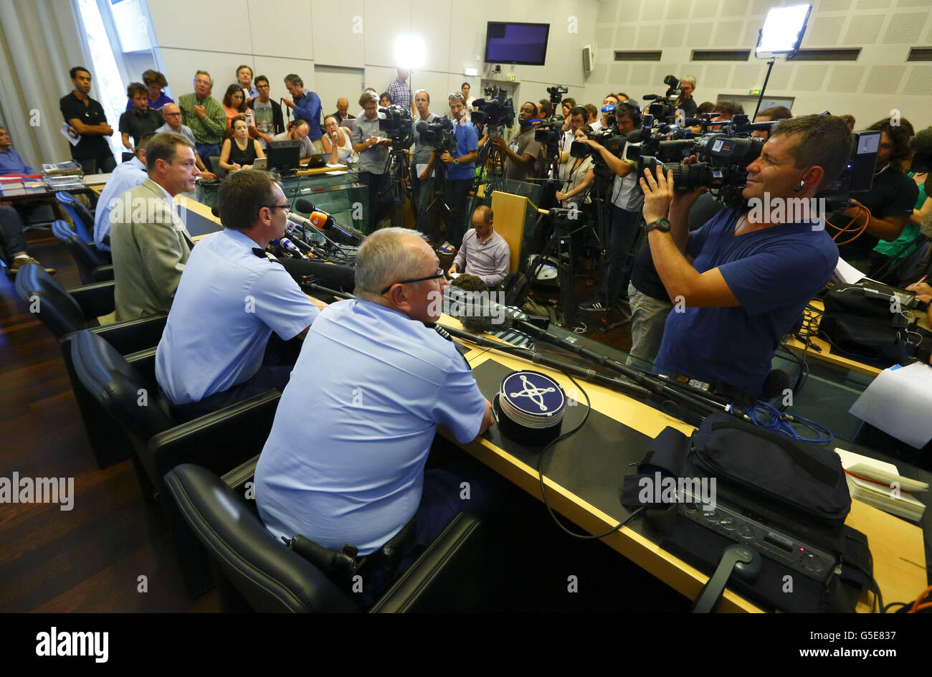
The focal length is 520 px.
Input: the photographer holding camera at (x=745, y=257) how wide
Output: roughly 0.53 meters
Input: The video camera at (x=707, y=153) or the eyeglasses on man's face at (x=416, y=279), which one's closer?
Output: the eyeglasses on man's face
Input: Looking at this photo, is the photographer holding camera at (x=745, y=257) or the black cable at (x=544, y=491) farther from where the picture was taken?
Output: the photographer holding camera
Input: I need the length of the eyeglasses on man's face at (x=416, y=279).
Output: roughly 0.17 meters
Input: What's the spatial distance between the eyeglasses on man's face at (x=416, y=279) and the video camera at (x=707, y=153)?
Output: roughly 0.98 meters
